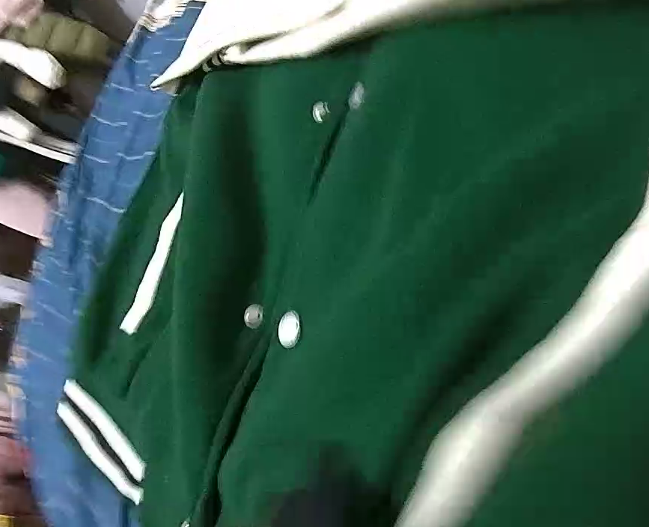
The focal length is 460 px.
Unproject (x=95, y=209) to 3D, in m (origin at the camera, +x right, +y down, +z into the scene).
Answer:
(-0.338, -0.088, 0.612)

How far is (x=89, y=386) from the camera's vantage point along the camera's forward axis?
355 mm

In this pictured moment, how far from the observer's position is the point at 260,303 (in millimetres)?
249

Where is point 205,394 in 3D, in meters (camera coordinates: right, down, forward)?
(-0.065, 0.067, 0.231)

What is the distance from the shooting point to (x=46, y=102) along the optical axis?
4.599ft

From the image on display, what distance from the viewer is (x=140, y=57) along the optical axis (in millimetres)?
767

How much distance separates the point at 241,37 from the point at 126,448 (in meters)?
0.315

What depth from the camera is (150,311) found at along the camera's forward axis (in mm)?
331

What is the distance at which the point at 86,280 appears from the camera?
551mm

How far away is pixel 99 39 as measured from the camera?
1.438m

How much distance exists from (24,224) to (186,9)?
118.0 cm

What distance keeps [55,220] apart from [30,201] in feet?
2.962

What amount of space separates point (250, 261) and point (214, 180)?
0.206 feet

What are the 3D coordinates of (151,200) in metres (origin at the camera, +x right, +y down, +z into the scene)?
(-0.163, -0.063, 0.408)

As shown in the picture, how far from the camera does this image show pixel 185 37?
0.629 meters

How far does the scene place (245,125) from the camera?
307mm

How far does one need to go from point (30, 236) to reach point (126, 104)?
129.9 cm
